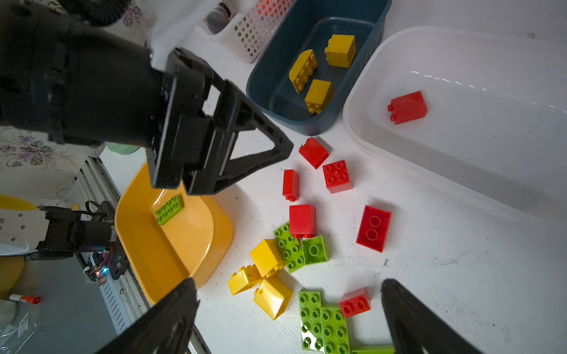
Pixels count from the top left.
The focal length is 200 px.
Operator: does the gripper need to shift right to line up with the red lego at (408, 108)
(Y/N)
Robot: Y
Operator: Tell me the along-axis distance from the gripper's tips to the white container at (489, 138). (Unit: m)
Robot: About 0.179 m, forward only.
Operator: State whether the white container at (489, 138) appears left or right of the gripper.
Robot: Easy: right.
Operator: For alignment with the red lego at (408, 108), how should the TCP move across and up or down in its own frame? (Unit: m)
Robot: Move the gripper 0.175 m right and 0.042 m up.
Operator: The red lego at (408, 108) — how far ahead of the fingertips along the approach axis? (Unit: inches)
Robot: 9.1 in.
